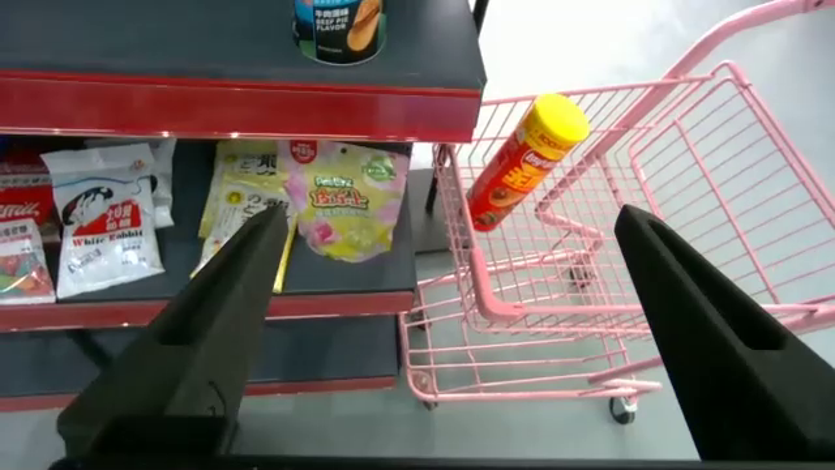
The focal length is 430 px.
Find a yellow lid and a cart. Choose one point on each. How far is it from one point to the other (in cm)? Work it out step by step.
Yellow lid: pixel (559, 120), depth ≈ 46.4 cm
Cart: pixel (485, 307), depth ≈ 45.2 cm
Gap across the image ≈ 21.6 cm
Depth gap = 46.4 − 45.2 = 1.2 cm
Total distance = √(gap across the image² + depth gap²) = √(21.6² + 1.2²) = 21.6 cm
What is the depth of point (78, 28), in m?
0.284
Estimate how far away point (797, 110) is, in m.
1.895
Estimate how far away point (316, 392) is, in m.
1.020
